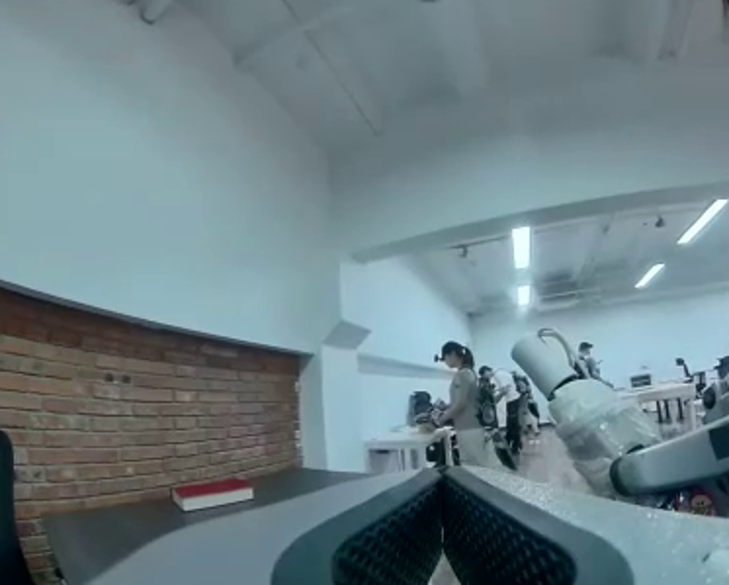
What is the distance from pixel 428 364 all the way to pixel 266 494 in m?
3.093

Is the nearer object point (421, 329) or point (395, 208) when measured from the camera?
point (395, 208)

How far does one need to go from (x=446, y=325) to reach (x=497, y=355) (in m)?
1.119

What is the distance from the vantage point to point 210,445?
1.345m

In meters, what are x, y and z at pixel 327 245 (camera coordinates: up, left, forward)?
(0.352, 0.282, 2.269)

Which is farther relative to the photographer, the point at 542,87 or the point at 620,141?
the point at 542,87

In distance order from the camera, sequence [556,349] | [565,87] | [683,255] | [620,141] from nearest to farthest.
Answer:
[556,349], [620,141], [565,87], [683,255]

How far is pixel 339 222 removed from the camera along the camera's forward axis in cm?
235.9

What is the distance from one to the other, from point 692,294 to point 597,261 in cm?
222.0

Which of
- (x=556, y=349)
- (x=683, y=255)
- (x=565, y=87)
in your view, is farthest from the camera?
(x=683, y=255)

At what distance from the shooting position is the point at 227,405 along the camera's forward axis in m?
1.505

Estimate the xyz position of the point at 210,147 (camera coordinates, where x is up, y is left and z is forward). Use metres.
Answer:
(0.784, 0.870, 1.542)

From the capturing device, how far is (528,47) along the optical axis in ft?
5.479

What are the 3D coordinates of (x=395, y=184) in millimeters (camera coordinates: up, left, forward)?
(822, -216, 2197)

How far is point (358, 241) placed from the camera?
219.5 centimetres

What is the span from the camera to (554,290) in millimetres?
4543

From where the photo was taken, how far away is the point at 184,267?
1338 millimetres

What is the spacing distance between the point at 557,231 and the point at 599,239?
2.441 ft

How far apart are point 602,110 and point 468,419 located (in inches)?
105.58

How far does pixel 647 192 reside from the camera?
50.29 inches

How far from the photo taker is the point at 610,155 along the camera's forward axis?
143.0 cm

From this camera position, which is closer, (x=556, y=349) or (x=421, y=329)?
(x=556, y=349)

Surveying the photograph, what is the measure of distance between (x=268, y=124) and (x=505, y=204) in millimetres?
1718
